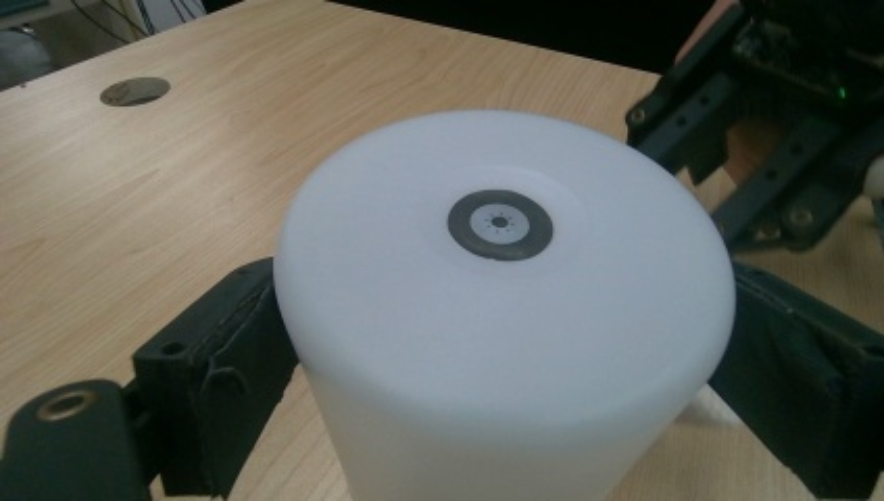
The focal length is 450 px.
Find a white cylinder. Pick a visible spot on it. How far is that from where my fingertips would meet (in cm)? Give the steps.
Where the fingertips would meet: pixel (480, 280), depth ≈ 11.4 cm
White cylinder: pixel (505, 276), depth ≈ 6.4 cm
Ahead = object depth - fingertip depth = 6.4 - 11.4 = -5.0 cm
Right of the fingertips ≈ -0.1 cm
Down from the fingertips ≈ -0.4 cm
Straight-line distance = √(ahead² + right² + down²) = √((-5.0)² + (-0.1)² + (-0.4)²) = 5.0 cm
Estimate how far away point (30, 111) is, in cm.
33.1
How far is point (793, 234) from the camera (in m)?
0.14
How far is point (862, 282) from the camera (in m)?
0.24
